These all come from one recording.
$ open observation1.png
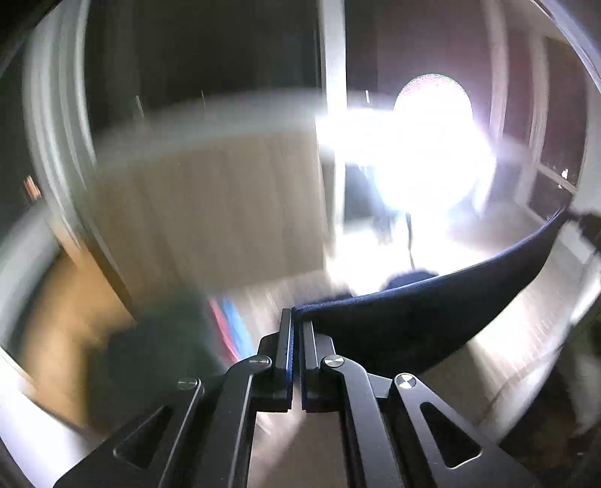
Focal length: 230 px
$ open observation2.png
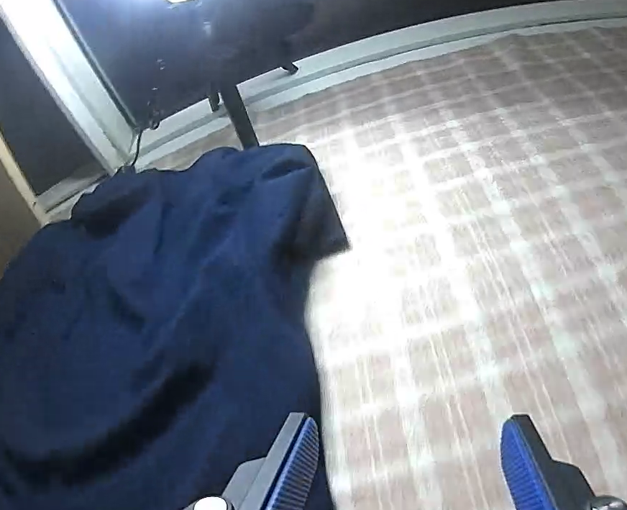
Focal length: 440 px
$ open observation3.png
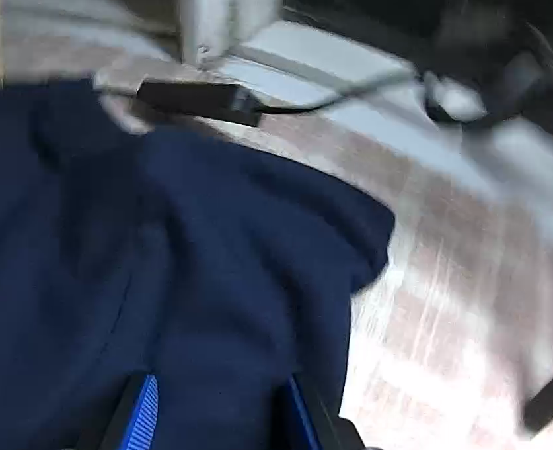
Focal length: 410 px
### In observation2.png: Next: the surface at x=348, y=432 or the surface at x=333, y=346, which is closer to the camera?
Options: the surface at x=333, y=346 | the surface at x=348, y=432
the surface at x=348, y=432

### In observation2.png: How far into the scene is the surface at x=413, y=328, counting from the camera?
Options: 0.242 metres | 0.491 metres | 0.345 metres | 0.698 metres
0.242 metres

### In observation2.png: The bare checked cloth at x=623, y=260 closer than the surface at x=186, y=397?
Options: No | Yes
Yes

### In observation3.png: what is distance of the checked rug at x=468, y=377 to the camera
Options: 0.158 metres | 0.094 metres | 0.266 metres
0.158 metres

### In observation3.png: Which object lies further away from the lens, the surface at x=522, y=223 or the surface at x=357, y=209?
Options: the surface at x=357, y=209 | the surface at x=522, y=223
the surface at x=522, y=223

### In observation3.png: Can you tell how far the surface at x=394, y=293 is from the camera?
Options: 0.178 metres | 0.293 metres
0.178 metres

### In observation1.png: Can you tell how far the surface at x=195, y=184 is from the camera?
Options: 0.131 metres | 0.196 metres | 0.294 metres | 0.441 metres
0.441 metres

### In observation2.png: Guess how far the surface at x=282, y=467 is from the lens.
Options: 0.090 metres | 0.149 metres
0.090 metres

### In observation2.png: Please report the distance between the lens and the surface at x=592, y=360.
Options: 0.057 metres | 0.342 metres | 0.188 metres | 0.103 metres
0.188 metres

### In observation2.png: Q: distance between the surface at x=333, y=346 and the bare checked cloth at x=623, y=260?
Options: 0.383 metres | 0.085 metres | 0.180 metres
0.180 metres

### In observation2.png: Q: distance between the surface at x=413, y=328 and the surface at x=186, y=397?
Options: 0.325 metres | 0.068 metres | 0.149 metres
0.149 metres

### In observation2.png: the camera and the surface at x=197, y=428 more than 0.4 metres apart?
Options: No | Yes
No

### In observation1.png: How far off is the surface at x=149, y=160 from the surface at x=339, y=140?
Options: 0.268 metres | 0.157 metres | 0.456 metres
0.456 metres

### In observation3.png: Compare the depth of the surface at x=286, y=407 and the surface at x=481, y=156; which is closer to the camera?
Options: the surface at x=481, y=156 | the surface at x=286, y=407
the surface at x=286, y=407

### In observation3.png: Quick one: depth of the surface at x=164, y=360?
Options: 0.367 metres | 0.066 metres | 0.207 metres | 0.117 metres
0.117 metres

